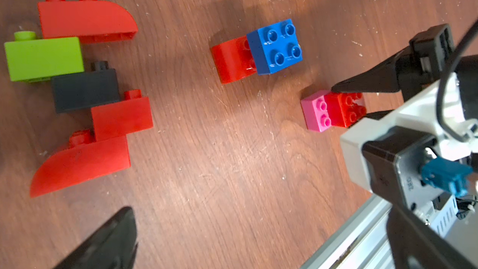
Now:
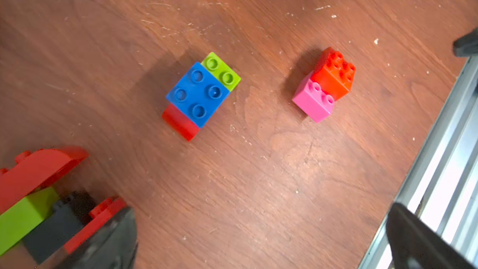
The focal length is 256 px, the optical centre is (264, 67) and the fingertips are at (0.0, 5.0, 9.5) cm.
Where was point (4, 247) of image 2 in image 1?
[31, 73]
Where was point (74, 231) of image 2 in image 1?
[107, 100]
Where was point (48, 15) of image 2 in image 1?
out of view
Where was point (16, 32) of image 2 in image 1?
out of view
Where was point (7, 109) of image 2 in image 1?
out of view
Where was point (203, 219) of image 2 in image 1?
[202, 160]
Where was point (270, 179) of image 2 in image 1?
[268, 155]
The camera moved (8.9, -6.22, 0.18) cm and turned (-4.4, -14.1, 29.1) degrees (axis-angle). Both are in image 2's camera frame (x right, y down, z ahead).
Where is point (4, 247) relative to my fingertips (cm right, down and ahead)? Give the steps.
Match in image 1: (31, 73)
Lens distortion: small
Without the rotation = (31, 73) rotated by (4.4, 14.1, -29.1) degrees = (148, 135)
Disparity in x = 148 - 4 = 144 px
Pixels from centre = 148 - 264 = -116 px
Depth = (focal length × move right - pixels from centre × move ahead) / disparity = (256 × 8.9 - (-116) × 0.18) / 144 = (2278.4 - (-20.88)) / 144 = 2299.28 / 144 = 16.0 cm
Right of the camera ≈ -16.4 cm
Down from the camera ≈ 10.6 cm
From the fingertips = (right, down, depth) - fingertips = (-16.4, 10.6, 16.0) - (0.0, 5.0, 9.5) = (-16.4, 5.6, 6.5) cm
Between the fingers? no
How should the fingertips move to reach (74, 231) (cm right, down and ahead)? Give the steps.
Match in image 1: (107, 100)
Lens distortion: small
Without the rotation = (107, 100) rotated by (4.4, 14.1, -29.1) degrees = (209, 128)
Disparity in x = 209 - 74 = 135 px
Pixels from centre = 209 - 264 = -55 px
Depth = (focal length × move right - pixels from centre × move ahead) / disparity = (256 × 8.9 - (-55) × 0.18) / 135 = (2278.4 - (-9.9)) / 135 = 2288.3 / 135 = 17.0 cm
Right of the camera ≈ -12.6 cm
Down from the camera ≈ 10.2 cm
From the fingertips = (right, down, depth) - fingertips = (-12.6, 10.2, 17.0) - (0.0, 5.0, 9.5) = (-12.6, 5.2, 7.5) cm
Between the fingers? no
